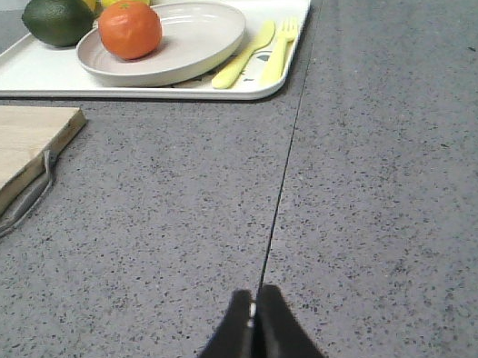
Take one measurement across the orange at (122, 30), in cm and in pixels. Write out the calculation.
Physical size: about 7.1 cm
Endpoints: (101, 38), (159, 19)
Size in the image = sqrt((159 - 101)^2 + (38 - 19)^2) = 61 px
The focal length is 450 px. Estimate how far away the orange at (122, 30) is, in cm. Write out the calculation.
Depth = focal length * physical size / size in the image = 450 * 7.1 / 61 = 52.4 cm
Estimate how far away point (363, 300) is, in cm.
26.8
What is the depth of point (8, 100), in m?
0.51
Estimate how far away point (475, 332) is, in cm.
24.5
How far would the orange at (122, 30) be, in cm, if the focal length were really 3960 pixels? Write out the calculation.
Depth = focal length * physical size / size in the image = 3960 * 7.1 / 61 = 460.9 cm
